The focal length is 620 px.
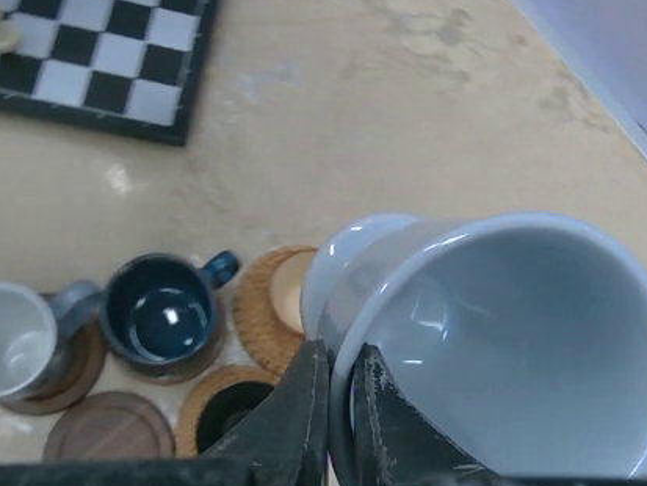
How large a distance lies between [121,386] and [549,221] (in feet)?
1.294

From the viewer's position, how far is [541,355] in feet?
0.576

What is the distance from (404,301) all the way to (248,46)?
0.425 meters

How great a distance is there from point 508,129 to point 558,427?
454 millimetres

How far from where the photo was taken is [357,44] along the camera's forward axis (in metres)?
0.583

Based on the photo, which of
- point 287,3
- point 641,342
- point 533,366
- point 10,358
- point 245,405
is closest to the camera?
point 641,342

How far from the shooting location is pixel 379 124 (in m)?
0.560

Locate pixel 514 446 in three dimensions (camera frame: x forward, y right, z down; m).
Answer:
(0.171, 0.055, 0.058)

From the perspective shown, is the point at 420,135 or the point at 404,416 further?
the point at 420,135

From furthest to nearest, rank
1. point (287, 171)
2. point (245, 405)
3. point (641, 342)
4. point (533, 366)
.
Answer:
point (287, 171), point (245, 405), point (533, 366), point (641, 342)

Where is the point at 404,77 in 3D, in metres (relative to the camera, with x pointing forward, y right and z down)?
(0.579, 0.076, -0.153)

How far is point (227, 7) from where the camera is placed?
57.5 centimetres

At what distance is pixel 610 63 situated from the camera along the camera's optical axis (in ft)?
2.000

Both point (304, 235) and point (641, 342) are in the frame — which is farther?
point (304, 235)

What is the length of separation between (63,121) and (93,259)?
11.2 centimetres

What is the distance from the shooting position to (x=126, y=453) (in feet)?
1.438

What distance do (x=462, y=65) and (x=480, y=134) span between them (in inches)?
2.88

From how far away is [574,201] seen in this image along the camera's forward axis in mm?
565

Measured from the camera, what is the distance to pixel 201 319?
468 mm

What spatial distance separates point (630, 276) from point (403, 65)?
47.1 cm

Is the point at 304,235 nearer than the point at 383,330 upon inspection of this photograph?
No

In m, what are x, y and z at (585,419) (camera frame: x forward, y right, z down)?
(0.163, 0.071, 0.048)

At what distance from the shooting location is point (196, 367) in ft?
1.488
